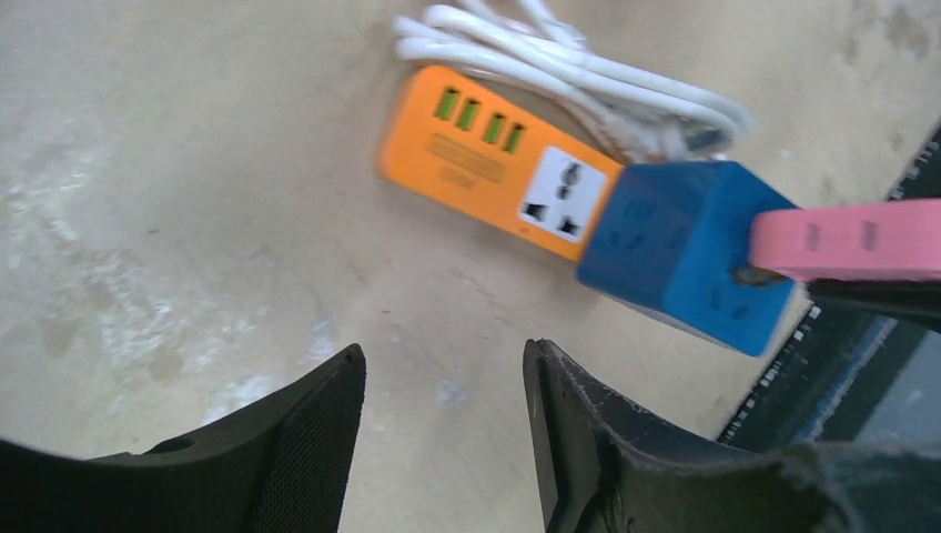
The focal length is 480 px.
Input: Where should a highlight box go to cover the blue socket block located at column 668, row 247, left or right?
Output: Right.
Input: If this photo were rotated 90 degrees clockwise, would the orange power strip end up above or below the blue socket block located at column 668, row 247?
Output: Above.
